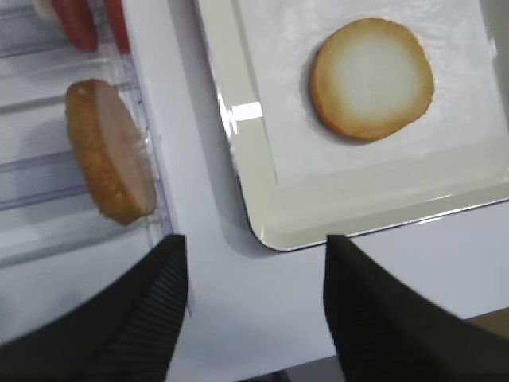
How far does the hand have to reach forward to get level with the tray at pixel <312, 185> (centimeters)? Roughly 19.0 centimeters ahead of the tips.
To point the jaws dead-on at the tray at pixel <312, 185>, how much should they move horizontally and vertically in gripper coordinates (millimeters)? You'd move 47 millimeters to the right and 55 millimeters down.
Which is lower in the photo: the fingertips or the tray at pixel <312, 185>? The fingertips are lower in the photo.
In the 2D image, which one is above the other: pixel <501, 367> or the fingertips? In the 2D image, the fingertips are above pixel <501, 367>.
